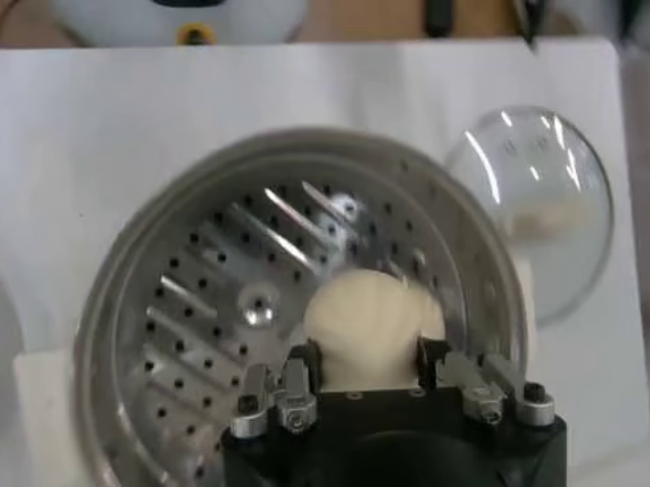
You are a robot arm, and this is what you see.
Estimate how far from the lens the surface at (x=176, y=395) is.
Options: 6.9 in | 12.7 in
12.7 in
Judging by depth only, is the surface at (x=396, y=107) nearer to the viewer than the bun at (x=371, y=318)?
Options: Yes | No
No
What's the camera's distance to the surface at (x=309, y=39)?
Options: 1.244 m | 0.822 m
1.244 m
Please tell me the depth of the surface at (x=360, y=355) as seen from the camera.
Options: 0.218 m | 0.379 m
0.218 m
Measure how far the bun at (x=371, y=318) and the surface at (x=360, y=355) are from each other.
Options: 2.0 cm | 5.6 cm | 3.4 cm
2.0 cm
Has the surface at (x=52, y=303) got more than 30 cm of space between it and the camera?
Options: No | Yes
Yes
